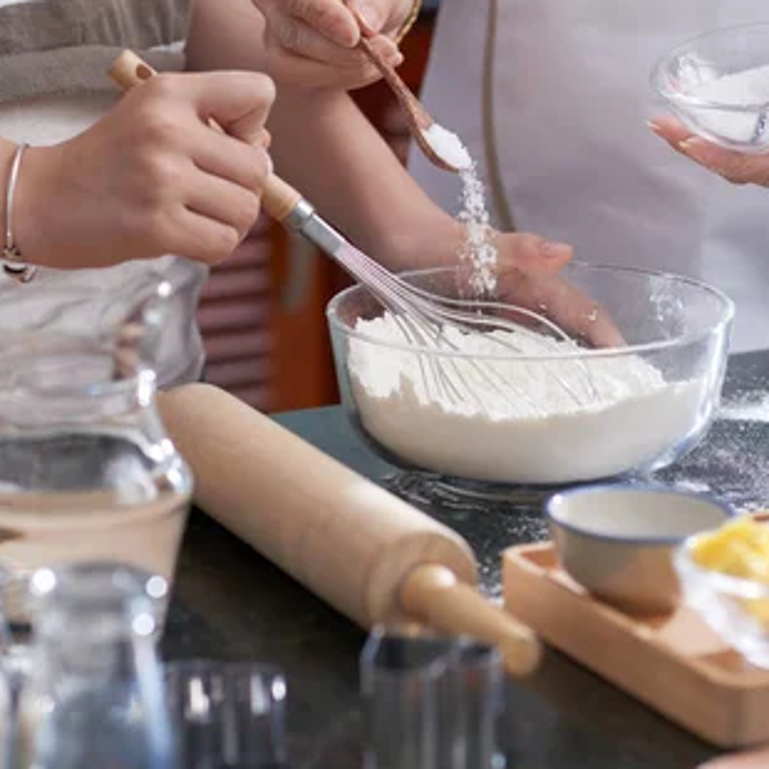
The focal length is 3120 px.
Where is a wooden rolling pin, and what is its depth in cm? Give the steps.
Position in the image: (333, 524)
Endpoints: (160, 405), (537, 663)
Apparent size = sqrt((537 - 160)^2 + (663 - 405)^2) = 457 px
Physical size ≈ 21.8 cm
Depth = focal length * physical size / apparent size = 3120 * 21.8 / 457 = 148.8 cm
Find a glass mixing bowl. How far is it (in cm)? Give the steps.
Position in the image: (537, 380)
Endpoints: (343, 395), (725, 360)
Apparent size = sqrt((725 - 343)^2 + (395 - 360)^2) = 384 px
Physical size ≈ 20.1 cm
Depth = focal length * physical size / apparent size = 3120 * 20.1 / 384 = 163.3 cm
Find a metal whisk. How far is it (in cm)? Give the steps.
Position in the image: (398, 293)
Endpoints: (110, 75), (581, 398)
Apparent size = sqrt((581 - 110)^2 + (398 - 75)^2) = 571 px
Physical size ≈ 31.7 cm
Depth = focal length * physical size / apparent size = 3120 * 31.7 / 571 = 173.2 cm
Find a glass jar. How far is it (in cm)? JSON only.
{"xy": [97, 728], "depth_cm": 122.4}
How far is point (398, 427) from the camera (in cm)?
163.4
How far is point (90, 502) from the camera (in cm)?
134.9
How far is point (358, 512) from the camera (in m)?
1.474
